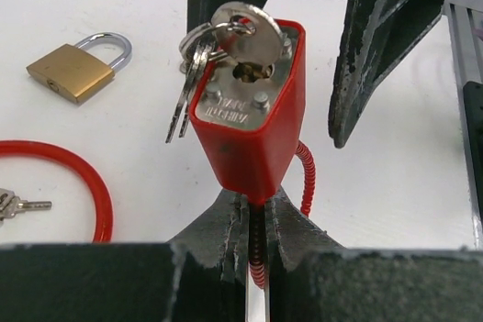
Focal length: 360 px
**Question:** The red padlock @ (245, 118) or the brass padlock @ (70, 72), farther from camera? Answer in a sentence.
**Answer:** Looking at the red padlock @ (245, 118) and the brass padlock @ (70, 72), the one further back is the brass padlock.

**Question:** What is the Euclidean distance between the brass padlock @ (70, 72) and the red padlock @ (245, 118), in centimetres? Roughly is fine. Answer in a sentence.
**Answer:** Measured point to point, the brass padlock @ (70, 72) and the red padlock @ (245, 118) are 34 cm apart.

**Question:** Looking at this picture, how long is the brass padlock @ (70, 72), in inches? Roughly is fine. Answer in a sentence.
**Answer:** From one end to the other, the brass padlock @ (70, 72) is roughly 4 in.

